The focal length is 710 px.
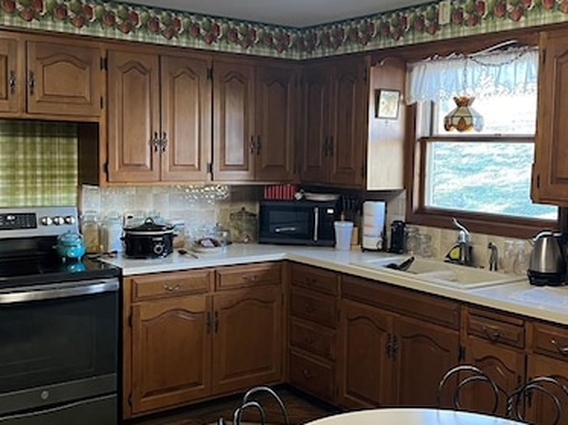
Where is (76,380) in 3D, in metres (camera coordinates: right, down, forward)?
(-1.03, 0.84, 3.57)

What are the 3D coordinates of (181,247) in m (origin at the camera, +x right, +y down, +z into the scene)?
(-0.64, 0.22, 4.45)

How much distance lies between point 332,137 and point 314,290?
96 cm

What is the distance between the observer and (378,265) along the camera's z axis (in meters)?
3.88

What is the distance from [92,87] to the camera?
3.86m

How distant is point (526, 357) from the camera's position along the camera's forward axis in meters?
2.89

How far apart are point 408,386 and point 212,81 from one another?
2.12 meters

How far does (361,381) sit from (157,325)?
1.14m

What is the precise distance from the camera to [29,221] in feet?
13.0

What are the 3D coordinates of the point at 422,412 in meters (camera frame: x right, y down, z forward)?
(0.43, 0.61, 2.16)

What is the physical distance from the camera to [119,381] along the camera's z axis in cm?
376

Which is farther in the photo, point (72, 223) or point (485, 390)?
point (72, 223)

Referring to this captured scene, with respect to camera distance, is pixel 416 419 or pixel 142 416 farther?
pixel 142 416

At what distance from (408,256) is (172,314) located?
1.37 meters

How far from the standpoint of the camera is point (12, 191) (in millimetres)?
3972

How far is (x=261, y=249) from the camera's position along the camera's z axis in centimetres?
440

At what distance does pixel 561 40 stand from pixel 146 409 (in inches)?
110

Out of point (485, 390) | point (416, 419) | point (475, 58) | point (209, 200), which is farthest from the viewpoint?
point (209, 200)

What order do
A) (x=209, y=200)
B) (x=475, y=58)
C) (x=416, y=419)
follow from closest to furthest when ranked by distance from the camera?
1. (x=416, y=419)
2. (x=475, y=58)
3. (x=209, y=200)

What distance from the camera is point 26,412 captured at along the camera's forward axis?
344 centimetres

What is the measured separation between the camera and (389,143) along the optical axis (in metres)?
4.17

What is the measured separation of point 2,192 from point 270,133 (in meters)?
1.64

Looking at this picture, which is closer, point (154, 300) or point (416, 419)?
point (416, 419)
